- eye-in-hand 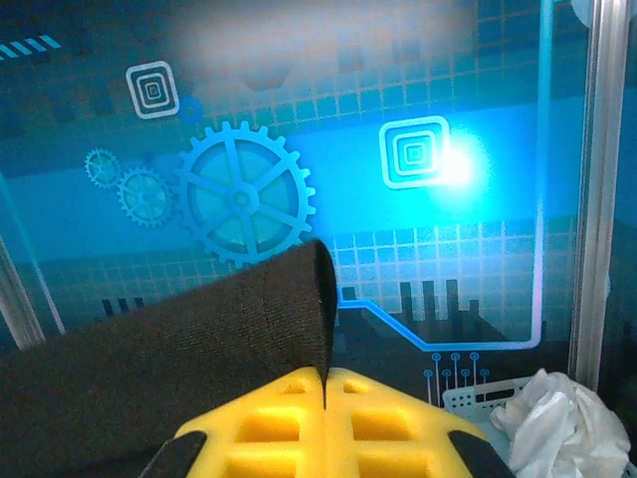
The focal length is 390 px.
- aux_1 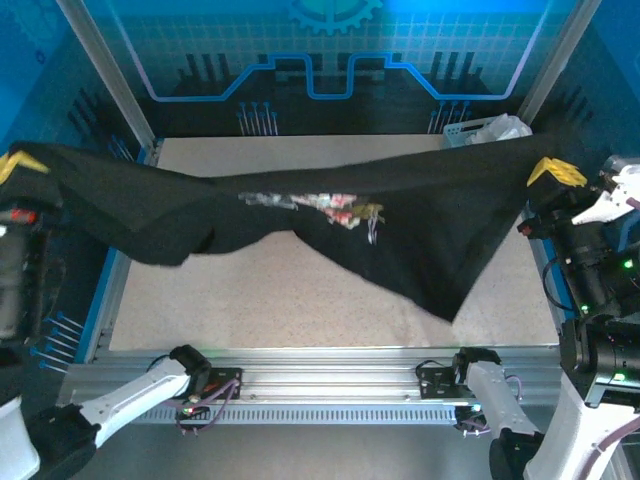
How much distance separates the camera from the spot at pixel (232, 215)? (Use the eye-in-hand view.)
The depth of the spot at pixel (232, 215) is 76.3 cm.

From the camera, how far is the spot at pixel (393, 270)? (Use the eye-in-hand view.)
Looking through the camera, the spot at pixel (393, 270) is about 74.0 cm away.

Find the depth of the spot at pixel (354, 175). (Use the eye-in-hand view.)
The distance between the lens and the spot at pixel (354, 175) is 69.4 cm.

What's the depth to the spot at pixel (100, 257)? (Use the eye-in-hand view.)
The spot at pixel (100, 257) is at a depth of 84.8 cm.

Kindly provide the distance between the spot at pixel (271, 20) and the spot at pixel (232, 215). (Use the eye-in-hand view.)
The vector from the spot at pixel (271, 20) to the spot at pixel (232, 215) has a length of 34.9 cm.

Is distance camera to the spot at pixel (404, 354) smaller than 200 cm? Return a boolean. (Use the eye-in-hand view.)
true

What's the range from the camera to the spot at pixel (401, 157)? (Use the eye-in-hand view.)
The spot at pixel (401, 157) has a depth from the camera of 66.9 cm.

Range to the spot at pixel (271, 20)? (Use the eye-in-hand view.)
The spot at pixel (271, 20) sits 63.1 cm from the camera.

